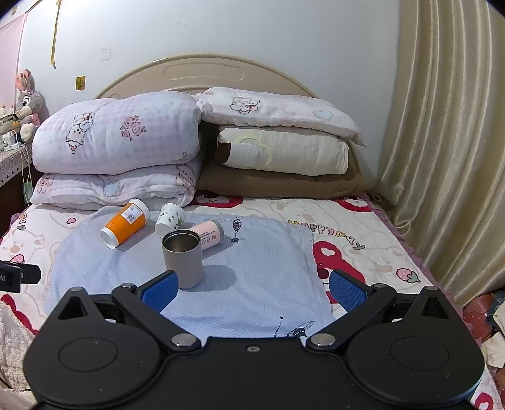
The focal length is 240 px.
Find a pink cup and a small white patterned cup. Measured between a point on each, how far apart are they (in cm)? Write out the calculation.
Pink cup: at (210, 233), depth ≈ 55.7 cm
Small white patterned cup: at (170, 218), depth ≈ 59.3 cm
Gap in the image plane ≈ 11.9 cm
Depth gap = 59.3 - 55.7 = 3.6 cm
Distance = sqrt(gap in the image plane^2 + depth gap^2) = sqrt(11.9^2 + 3.6^2) = 12.4 cm
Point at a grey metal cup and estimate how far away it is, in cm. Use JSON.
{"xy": [183, 257], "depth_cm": 41.7}
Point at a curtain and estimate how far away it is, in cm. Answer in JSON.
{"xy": [448, 158], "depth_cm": 72.8}
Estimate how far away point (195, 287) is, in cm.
47.1
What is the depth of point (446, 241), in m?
0.69
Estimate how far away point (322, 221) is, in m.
0.78
